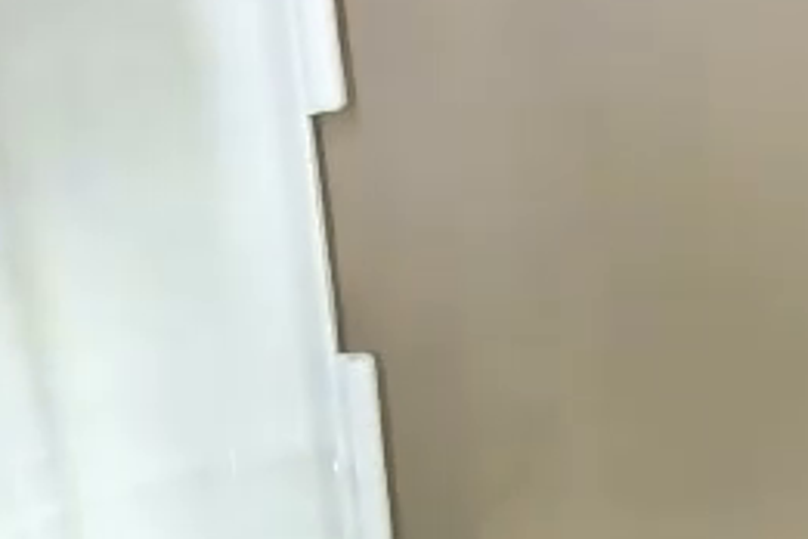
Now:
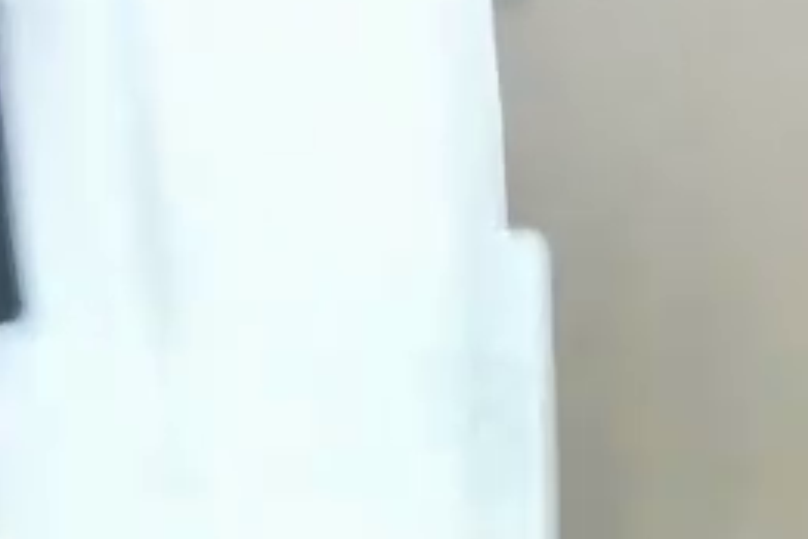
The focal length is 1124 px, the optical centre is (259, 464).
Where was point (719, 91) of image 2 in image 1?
[550, 207]
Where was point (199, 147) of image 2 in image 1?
[64, 271]
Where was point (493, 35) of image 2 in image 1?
[316, 162]
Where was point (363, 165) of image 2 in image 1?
[209, 288]
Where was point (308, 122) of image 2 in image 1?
[157, 248]
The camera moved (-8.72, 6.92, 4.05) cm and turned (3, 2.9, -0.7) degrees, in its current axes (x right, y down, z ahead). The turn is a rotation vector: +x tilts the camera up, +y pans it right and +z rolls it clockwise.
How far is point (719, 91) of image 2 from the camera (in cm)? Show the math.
In image 1: (550, 207)
Lens distortion: too large to triangulate
Depth ≈ 40.6 cm
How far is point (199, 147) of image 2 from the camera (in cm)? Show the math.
In image 1: (64, 271)
Lens distortion: too large to triangulate
Depth ≈ 45.4 cm
